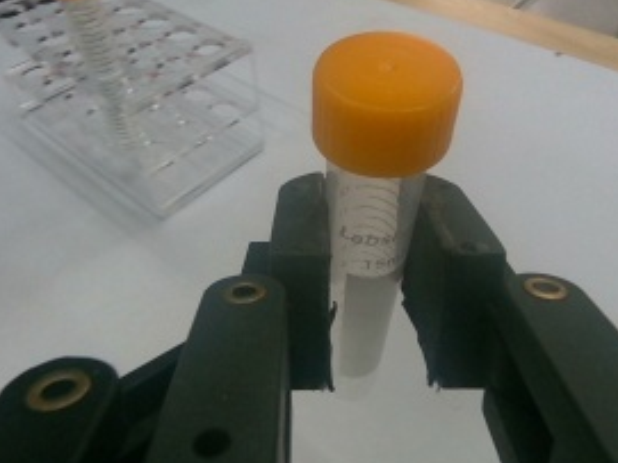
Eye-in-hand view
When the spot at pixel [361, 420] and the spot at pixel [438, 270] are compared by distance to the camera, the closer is the spot at pixel [438, 270].
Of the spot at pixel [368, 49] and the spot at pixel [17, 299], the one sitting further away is the spot at pixel [17, 299].
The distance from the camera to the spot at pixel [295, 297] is 7.8cm.
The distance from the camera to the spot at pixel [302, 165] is 30.3cm.
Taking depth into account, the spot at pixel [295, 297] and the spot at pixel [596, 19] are 226.3cm apart.
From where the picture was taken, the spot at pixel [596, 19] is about 185.6cm away.
